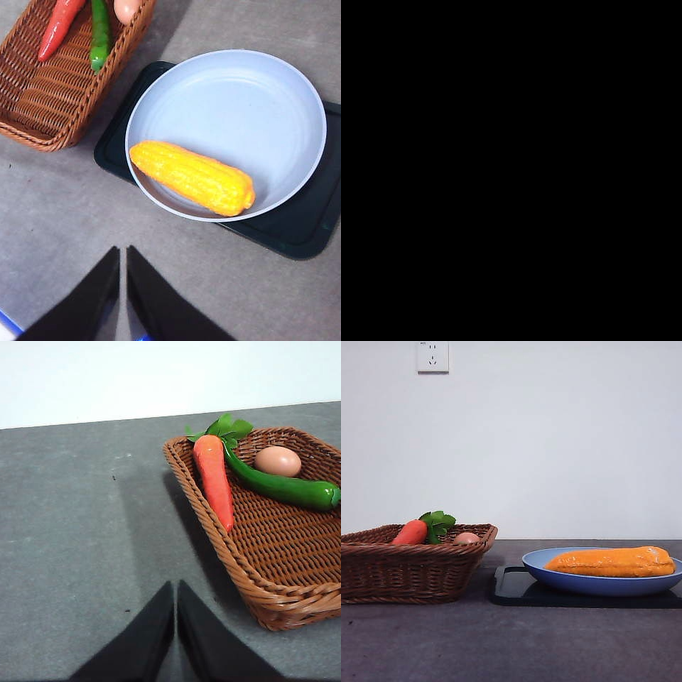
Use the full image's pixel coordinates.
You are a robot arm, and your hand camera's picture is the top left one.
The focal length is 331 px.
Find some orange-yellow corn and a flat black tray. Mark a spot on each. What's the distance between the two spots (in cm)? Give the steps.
Orange-yellow corn: pixel (193, 177), depth ≈ 31.0 cm
Flat black tray: pixel (292, 229), depth ≈ 30.7 cm
Offset in the image plane ≈ 10.2 cm
Depth offset = 31.0 − 30.7 = 0.3 cm
Straight-line distance = √(offset in the image plane² + depth offset²) = √(10.2² + 0.3²) = 10.2 cm
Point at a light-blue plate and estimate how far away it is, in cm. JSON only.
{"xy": [233, 96], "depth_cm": 37.5}
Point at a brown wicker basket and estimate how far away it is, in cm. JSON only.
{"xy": [28, 103], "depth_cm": 48.1}
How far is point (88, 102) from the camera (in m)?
0.380
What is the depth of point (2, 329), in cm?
37.1
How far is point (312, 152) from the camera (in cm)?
30.7
